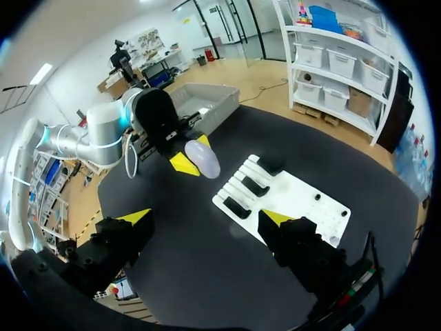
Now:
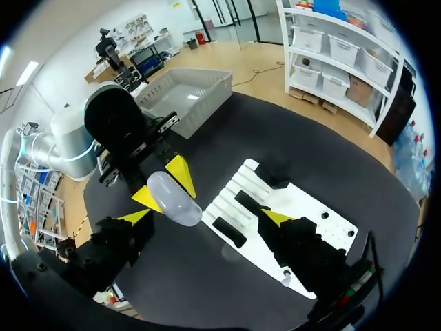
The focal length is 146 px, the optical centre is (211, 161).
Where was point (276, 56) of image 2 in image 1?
[281, 72]
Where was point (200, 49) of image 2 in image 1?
[209, 66]
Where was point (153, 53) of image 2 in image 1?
[164, 68]
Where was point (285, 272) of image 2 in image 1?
hidden
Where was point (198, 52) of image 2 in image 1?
[207, 68]
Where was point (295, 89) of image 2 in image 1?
[299, 104]
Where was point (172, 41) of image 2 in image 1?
[182, 57]
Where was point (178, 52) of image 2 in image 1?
[188, 68]
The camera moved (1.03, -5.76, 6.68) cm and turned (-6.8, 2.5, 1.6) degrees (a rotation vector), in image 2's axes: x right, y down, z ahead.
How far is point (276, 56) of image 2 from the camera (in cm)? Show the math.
Same point in image 1: (281, 72)
Lens distortion: too large to triangulate
Depth ≈ 190.1 cm
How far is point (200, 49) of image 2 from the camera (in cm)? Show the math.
Same point in image 1: (209, 66)
Lens distortion: too large to triangulate
Depth ≈ 293.8 cm
